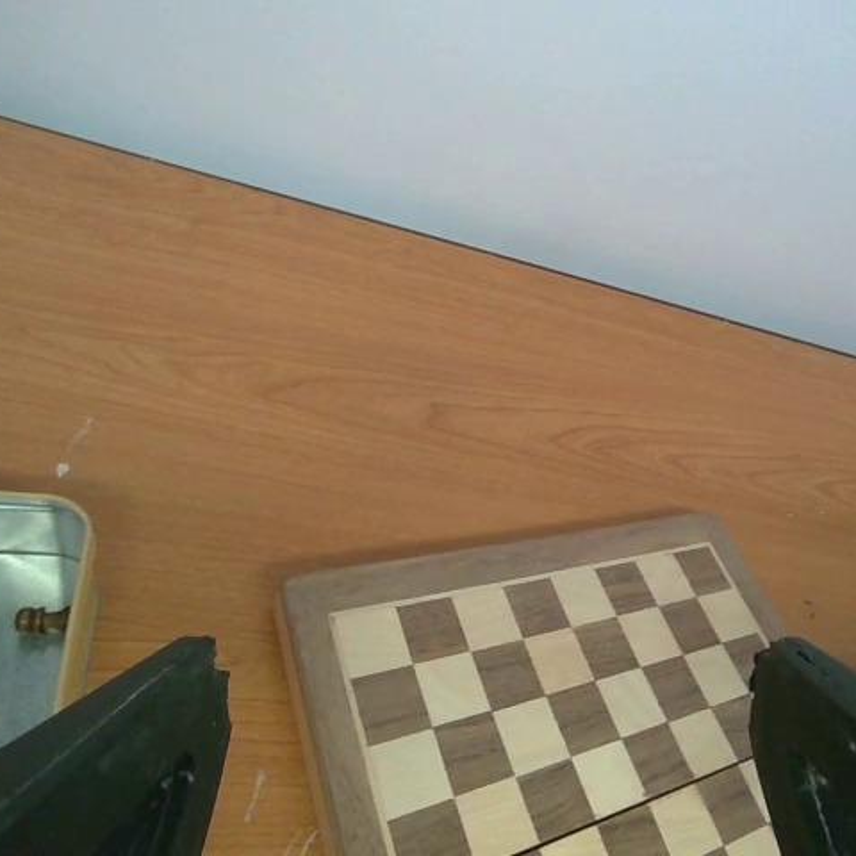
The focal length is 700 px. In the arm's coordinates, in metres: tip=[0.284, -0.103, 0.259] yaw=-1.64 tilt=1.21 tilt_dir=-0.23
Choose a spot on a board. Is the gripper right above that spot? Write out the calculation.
Board: at (525, 696)
Going straight down, the gripper lands: below the picture
Offset right in the picture ≈ 0.106 m
Offset up in the picture ≈ 0.095 m
Picture right, in the arm's axes = (cos(yaw), sin(yaw)) = (cos(-1.64), sin(-1.64)) = (-0.069, -0.998)
Picture up, in the arm's axes = (-sin(yaw), cos(yaw)) = (0.998, -0.069)
Move = offset right · picture right + offset up · picture up = 0.106 · (-0.069, -0.998) + 0.095 · (0.998, -0.069) = (0.087, -0.112) m
New position = tip + move = (0.284, -0.103) + (0.087, -0.112) = (0.371, -0.215) m
Distance to move = √(0.087² + (-0.112)²) = 0.142 m
Lined up (within 0.02 m)? 0.142 ≥ 0.02, so no
